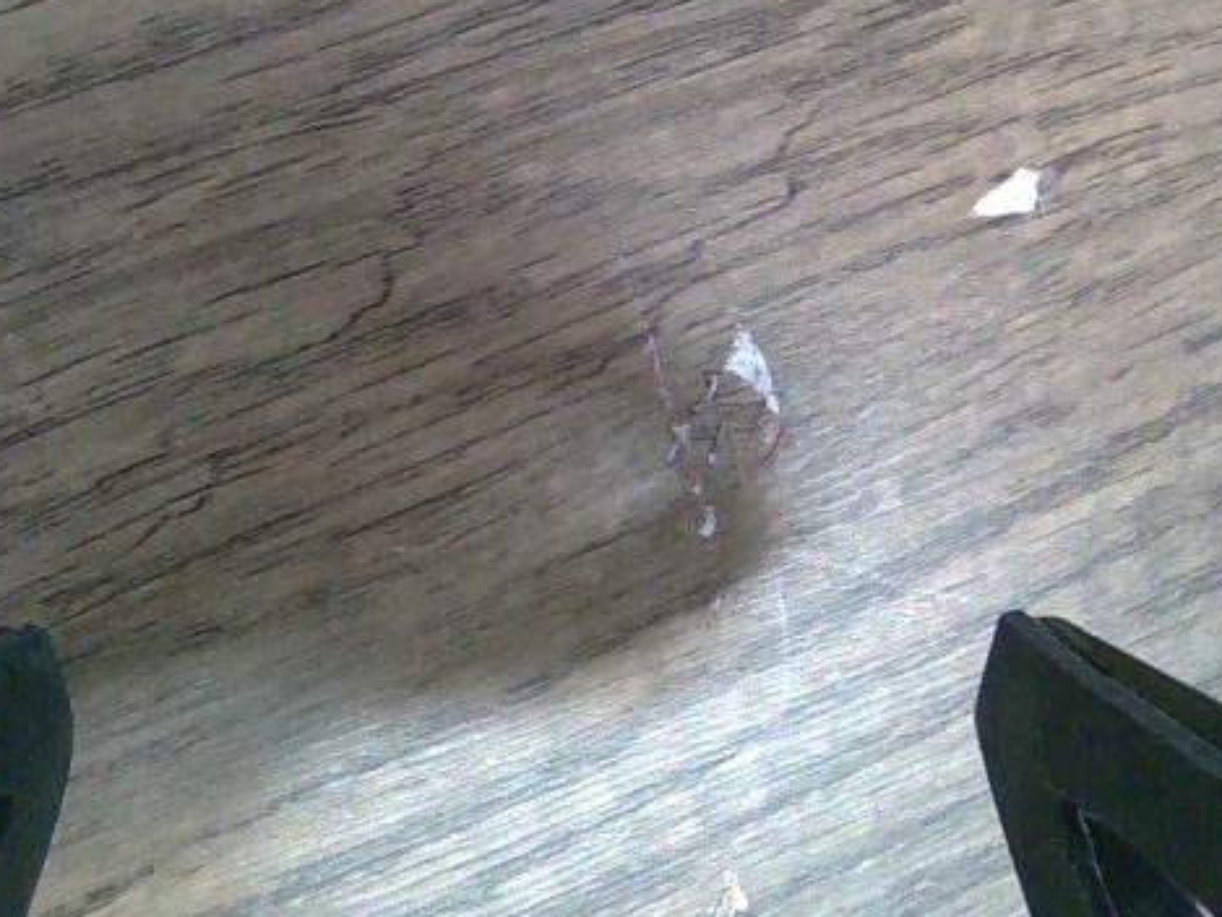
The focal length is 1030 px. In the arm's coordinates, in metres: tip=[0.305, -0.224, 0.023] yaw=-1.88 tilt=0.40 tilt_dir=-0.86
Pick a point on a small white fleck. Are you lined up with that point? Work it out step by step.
Small white fleck: pixel (1014, 196)
Where the gripper would land: (494, 619)
Gap right in the image ≈ 0.061 m
Gap up in the image ≈ 0.045 m
Image right, in the arm's axes = (cos(yaw), sin(yaw)) = (cos(-1.88), sin(-1.88)) = (-0.304, -0.953)
Image up, in the arm's axes = (-sin(yaw), cos(yaw)) = (0.953, -0.304)
Move = gap right * image right + gap up * image up = 0.061 * (-0.304, -0.953) + 0.045 * (0.953, -0.304) = (0.024, -0.072) m
New position = tip + move = (0.305, -0.224) + (0.024, -0.072) = (0.329, -0.296) m
Length of the move = sqrt(0.024^2 + (-0.072)^2) = 0.076 m
Lined up (within 0.02 m)? 0.076 >= 0.02, so no
